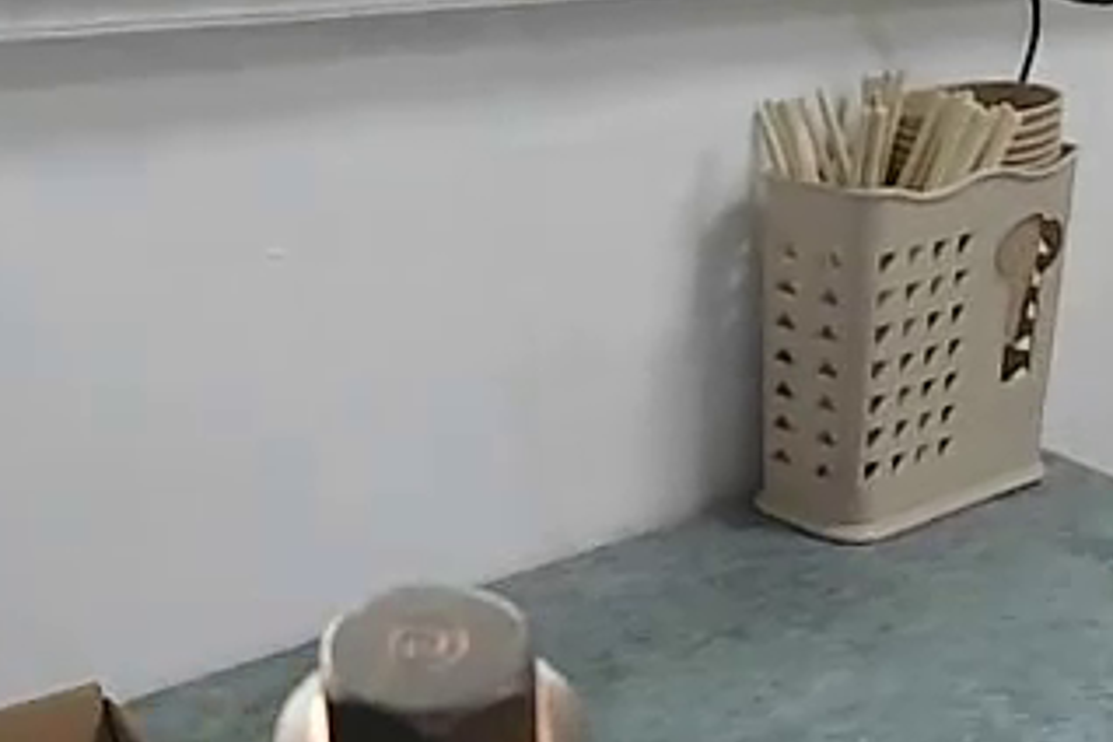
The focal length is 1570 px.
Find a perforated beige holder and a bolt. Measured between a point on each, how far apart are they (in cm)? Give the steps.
Perforated beige holder: at (908, 302), depth ≈ 67.3 cm
Bolt: at (425, 670), depth ≈ 11.3 cm
Difference in the image plane ≈ 21.7 cm
Depth difference = 67.3 - 11.3 = 56.0 cm
Distance = √(difference in the image plane² + depth difference²) = √(21.7² + 56.0²) = 60.1 cm
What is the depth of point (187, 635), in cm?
59.6
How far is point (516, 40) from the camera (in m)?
0.599
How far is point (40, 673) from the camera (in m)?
0.565
